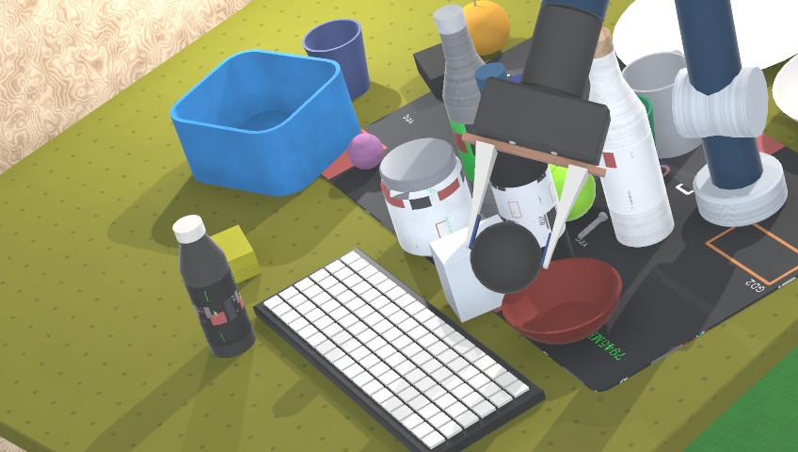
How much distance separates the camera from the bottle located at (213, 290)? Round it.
The depth is 2.4 m.
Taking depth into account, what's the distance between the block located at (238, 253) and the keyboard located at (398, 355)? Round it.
My estimate is 0.3 m.
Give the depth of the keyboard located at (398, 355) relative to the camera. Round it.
I'd estimate 2.3 m.
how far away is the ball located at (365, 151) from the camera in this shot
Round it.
Somewhere near 2.6 m.
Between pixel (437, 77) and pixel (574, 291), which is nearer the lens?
That's pixel (574, 291).
